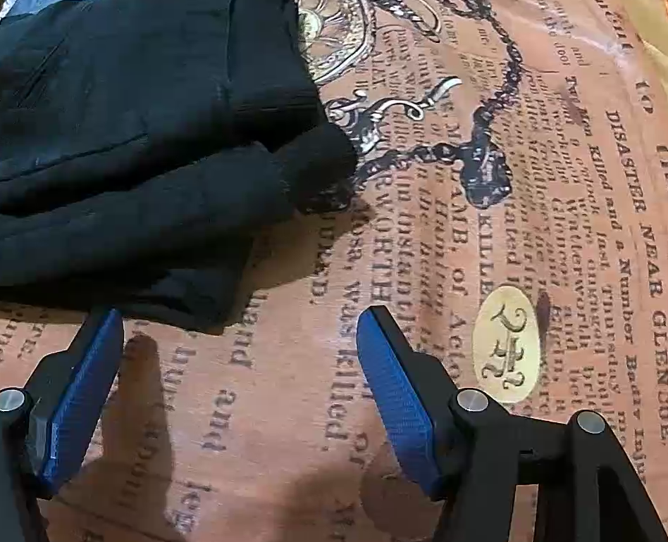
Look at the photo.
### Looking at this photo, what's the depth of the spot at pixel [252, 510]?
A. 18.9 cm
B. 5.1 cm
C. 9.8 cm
C.

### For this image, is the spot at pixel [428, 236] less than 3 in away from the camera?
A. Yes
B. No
B.

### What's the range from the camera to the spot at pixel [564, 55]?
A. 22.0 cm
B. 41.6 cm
A.

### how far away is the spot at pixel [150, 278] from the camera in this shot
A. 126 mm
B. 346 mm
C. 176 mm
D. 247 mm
A.

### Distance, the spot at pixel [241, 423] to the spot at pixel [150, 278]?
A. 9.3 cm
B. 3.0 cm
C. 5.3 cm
C.

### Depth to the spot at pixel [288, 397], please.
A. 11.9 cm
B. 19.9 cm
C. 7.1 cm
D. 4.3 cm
A.

